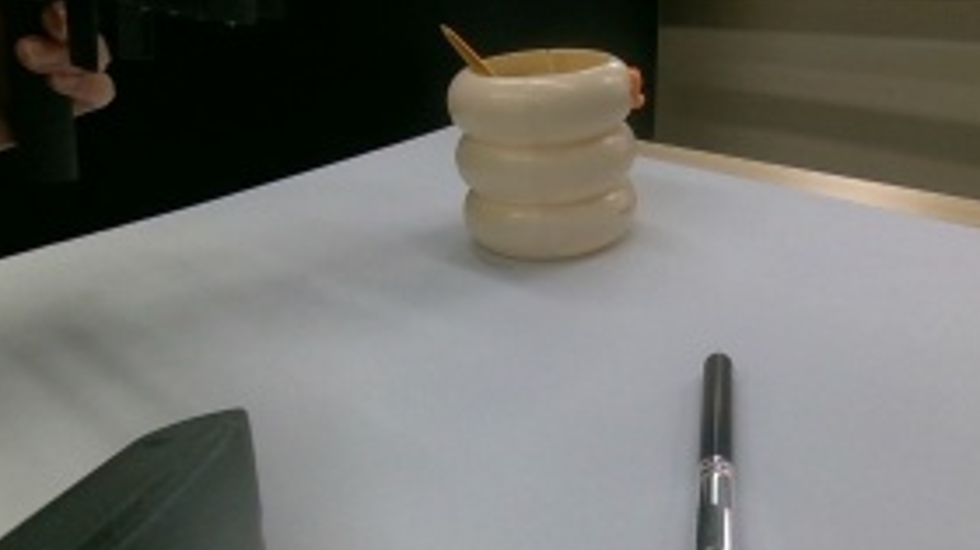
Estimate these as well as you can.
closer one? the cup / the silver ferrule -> That would be the silver ferrule.
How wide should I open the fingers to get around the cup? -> Probably around 9.9 cm.
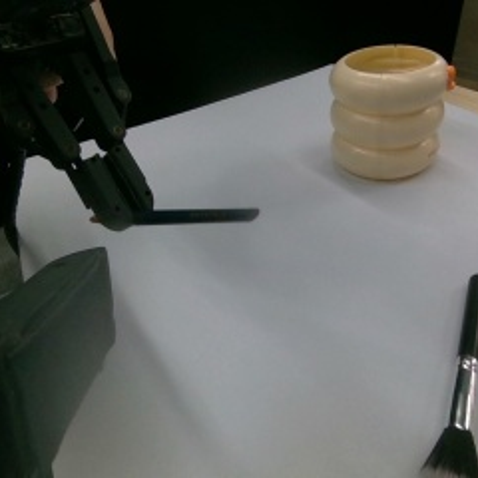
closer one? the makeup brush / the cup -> That would be the makeup brush.
